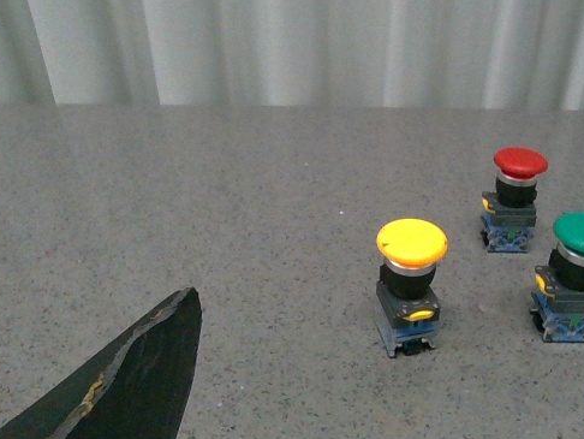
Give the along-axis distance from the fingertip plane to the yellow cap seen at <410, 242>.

5.3 inches

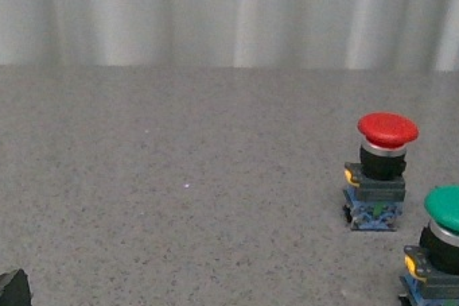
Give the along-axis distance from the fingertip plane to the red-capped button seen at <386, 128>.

9.1 inches

